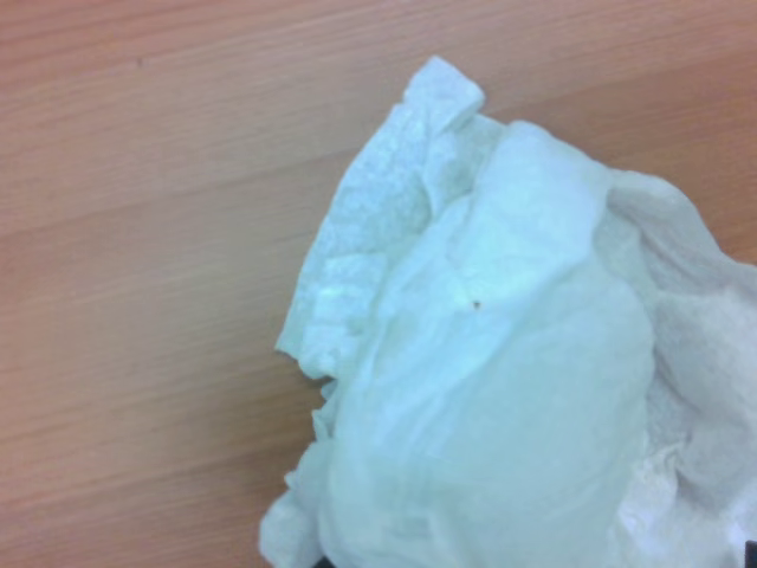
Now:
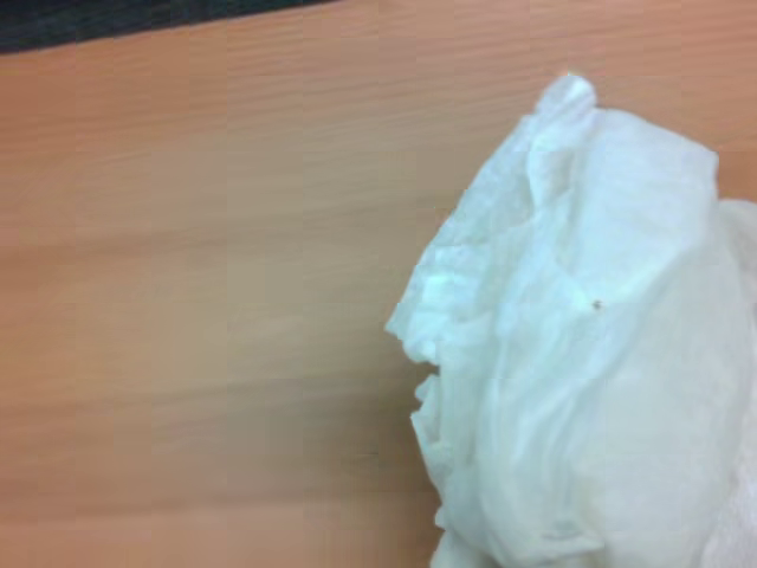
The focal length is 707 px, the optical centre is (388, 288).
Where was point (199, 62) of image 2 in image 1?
out of view
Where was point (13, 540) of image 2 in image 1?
out of view
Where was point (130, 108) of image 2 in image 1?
out of view
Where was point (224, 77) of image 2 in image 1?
out of view
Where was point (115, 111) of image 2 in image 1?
out of view
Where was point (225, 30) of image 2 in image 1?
out of view
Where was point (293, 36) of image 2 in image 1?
out of view
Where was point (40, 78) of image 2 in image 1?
out of view
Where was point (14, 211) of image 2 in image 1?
out of view
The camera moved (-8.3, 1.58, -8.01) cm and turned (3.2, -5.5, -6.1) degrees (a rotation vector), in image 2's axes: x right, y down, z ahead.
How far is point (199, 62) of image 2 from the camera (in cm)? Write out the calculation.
In image 1: out of view, so can't triangulate
Depth by eye ≈ 24.7 cm
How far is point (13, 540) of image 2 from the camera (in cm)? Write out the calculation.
In image 1: out of view, so can't triangulate
Depth by eye ≈ 23.1 cm
